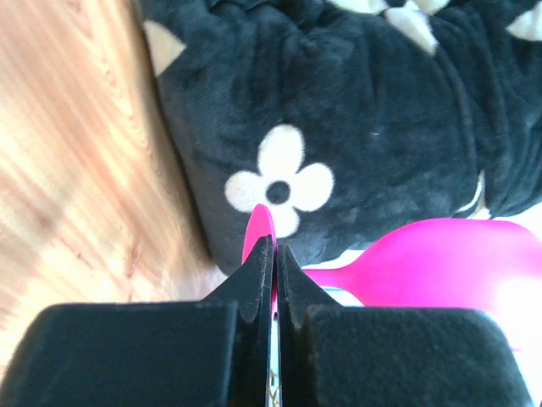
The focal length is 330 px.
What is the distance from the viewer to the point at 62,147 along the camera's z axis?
197 millimetres

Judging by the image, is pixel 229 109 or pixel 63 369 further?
pixel 229 109

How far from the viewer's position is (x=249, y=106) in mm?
278

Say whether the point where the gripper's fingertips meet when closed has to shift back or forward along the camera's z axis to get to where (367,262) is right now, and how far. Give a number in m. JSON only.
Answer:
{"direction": "forward", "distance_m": 0.031}

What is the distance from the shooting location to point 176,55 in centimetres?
26.9

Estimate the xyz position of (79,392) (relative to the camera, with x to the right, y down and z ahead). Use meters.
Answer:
(-0.018, 0.017, 0.029)

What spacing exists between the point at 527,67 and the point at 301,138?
252 mm

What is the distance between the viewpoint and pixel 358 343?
0.105 feet

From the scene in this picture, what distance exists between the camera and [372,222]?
360 millimetres

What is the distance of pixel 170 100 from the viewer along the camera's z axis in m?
0.294

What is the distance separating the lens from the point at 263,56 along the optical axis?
27.9 cm

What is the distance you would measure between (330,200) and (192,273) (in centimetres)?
21.1

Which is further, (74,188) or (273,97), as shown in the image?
(273,97)

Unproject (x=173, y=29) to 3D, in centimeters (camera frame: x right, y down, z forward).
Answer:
(-8.3, -14.2, 26.3)

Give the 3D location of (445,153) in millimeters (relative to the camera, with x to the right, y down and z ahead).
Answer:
(171, -53, 330)

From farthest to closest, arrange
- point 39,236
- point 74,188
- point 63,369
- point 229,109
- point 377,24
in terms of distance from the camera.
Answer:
point 377,24
point 229,109
point 74,188
point 39,236
point 63,369

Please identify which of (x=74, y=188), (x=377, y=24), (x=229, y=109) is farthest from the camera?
(x=377, y=24)

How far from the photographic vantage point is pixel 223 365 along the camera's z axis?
1.28 inches

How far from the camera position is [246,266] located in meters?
0.107

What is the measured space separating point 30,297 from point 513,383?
0.692 feet

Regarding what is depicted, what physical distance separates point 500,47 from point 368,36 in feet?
0.479

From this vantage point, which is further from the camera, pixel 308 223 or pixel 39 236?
pixel 308 223

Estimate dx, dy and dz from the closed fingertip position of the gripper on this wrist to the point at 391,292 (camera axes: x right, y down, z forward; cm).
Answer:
(6.1, 2.6, 2.3)

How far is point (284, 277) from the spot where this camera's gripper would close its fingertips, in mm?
52

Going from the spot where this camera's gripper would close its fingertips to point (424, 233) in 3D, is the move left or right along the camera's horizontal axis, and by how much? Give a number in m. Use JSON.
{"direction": "right", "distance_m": 0.084}

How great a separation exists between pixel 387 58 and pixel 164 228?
27.2 cm

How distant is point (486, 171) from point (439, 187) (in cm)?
6.0
